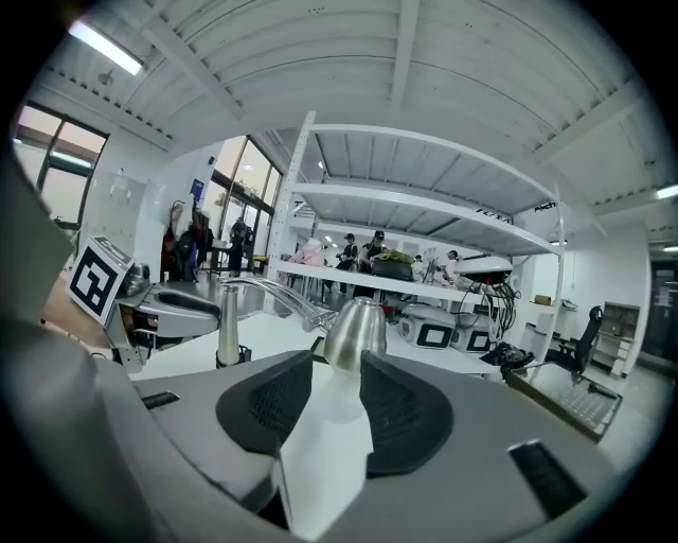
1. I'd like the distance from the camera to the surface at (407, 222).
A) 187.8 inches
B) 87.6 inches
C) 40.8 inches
C) 40.8 inches
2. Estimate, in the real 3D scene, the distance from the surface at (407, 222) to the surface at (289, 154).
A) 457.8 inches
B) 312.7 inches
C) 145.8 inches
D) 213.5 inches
D) 213.5 inches
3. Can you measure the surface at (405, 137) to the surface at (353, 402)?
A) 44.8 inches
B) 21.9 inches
A) 44.8 inches
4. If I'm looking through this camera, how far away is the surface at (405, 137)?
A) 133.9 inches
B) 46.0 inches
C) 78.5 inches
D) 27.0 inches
D) 27.0 inches
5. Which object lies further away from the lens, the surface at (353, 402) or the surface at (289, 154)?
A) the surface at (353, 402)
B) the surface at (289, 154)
B) the surface at (289, 154)
